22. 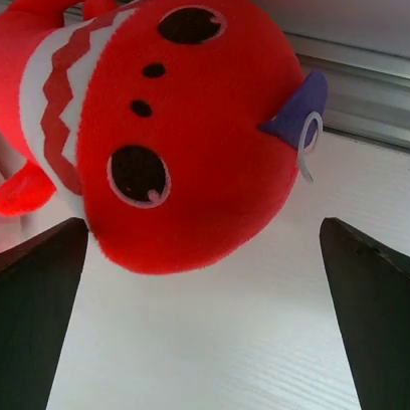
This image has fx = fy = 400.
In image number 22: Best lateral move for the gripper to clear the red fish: right.
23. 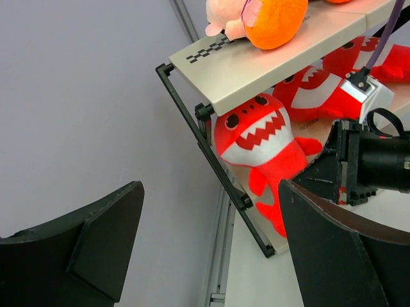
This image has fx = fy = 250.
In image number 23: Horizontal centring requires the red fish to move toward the left.
